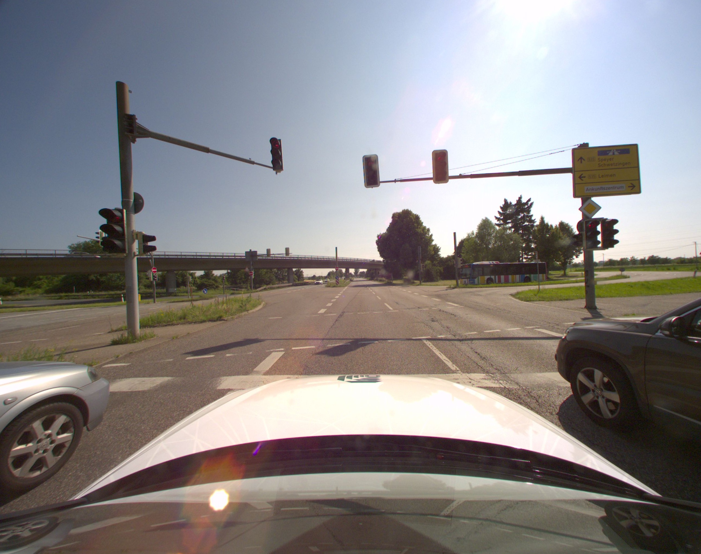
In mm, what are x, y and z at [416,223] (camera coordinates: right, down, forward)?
(11884, -10127, 51432)

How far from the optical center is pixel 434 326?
7.96 meters

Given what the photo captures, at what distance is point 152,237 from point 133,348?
2826mm

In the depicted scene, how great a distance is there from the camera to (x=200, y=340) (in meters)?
6.72

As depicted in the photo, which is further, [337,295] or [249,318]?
[337,295]

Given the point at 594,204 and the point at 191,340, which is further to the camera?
the point at 594,204

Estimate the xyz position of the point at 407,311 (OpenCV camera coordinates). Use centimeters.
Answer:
(225, 153, 1144)

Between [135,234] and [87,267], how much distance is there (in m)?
49.3

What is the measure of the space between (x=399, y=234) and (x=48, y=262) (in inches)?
2114

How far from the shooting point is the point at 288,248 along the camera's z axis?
138 feet

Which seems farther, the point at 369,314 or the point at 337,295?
the point at 337,295

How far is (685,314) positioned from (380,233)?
5208cm

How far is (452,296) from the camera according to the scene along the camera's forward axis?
1840cm

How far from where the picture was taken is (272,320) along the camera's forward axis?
958cm

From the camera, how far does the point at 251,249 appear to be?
41745 mm

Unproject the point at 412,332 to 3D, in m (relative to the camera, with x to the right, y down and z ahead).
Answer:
(1.55, 1.53, 7.17)

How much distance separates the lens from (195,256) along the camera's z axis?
50.2 metres

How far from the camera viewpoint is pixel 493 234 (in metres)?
45.9

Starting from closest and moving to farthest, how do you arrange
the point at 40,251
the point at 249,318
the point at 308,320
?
the point at 308,320 < the point at 249,318 < the point at 40,251

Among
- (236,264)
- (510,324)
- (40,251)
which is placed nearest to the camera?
(510,324)

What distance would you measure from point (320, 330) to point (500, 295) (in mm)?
15359

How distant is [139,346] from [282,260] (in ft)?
196

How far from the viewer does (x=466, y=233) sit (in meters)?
48.7
